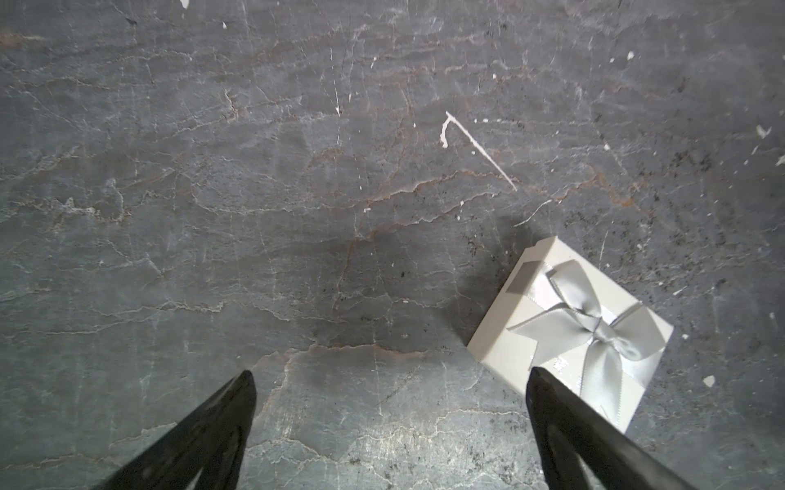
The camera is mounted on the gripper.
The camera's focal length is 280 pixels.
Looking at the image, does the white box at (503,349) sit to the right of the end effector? yes
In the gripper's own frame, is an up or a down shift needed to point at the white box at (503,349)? down
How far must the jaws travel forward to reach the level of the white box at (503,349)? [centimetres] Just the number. 3.6
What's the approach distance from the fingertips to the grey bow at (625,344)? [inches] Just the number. 1.4
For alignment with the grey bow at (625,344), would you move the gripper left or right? right
